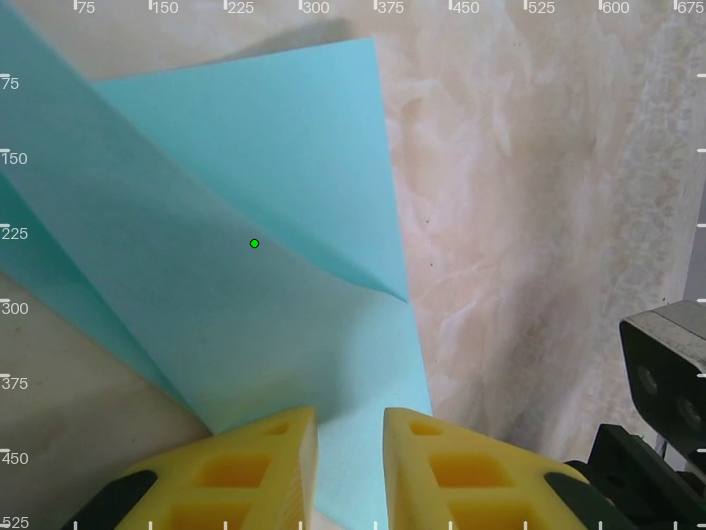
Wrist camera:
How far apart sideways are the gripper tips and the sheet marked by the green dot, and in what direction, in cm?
Left: 1.7 cm
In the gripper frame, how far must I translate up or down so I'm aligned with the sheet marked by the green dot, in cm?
Up: 4.2 cm
